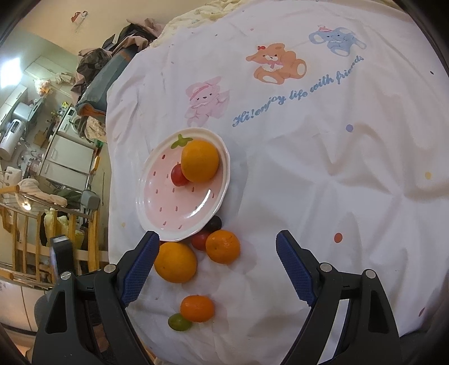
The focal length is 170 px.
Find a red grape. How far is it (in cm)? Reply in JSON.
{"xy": [179, 175], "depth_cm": 27.3}
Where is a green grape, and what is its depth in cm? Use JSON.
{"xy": [179, 322], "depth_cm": 17.8}
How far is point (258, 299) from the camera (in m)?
0.157
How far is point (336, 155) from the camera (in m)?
0.170
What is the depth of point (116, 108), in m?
0.461
